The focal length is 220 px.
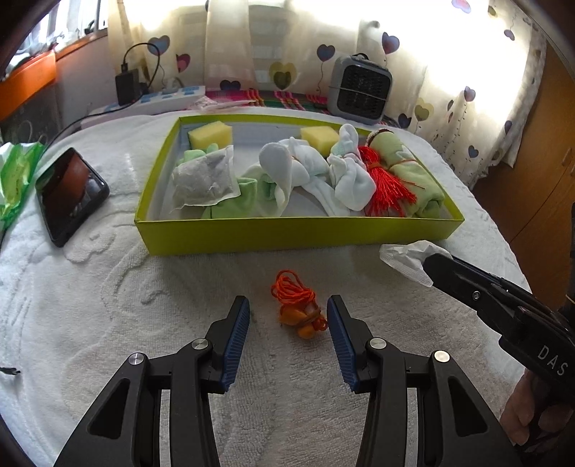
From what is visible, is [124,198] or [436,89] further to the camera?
[436,89]

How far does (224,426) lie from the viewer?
8.2 cm

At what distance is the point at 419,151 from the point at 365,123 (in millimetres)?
116

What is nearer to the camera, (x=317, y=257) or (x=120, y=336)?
(x=120, y=336)

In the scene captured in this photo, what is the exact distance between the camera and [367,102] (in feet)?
1.087

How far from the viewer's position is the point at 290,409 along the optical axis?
9.5 centimetres

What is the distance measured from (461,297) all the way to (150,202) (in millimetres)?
196

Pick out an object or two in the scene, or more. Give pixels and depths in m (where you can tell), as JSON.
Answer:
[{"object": "black phone", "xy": [70, 194]}, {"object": "red tassel", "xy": [386, 188], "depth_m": 0.175}, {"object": "grey fan heater", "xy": [359, 89], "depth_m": 0.315}, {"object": "green plastic bag", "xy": [16, 172]}, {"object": "power strip", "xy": [169, 97], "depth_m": 0.283}, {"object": "lime-green box", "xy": [298, 235], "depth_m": 0.137}]

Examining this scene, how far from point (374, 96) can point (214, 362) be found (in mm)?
444

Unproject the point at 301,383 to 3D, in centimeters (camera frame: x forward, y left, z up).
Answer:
(10.5, -0.8, -7.7)

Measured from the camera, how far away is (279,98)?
386 millimetres

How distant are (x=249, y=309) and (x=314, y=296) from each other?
0.120ft

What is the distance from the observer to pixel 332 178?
17.5 cm

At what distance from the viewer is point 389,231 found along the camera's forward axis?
0.155m

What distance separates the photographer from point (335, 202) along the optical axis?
16.9cm

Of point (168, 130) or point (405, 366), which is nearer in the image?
point (405, 366)

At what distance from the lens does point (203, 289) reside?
128 mm

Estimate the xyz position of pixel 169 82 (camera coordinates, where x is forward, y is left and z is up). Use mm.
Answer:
(288, 220, 302)
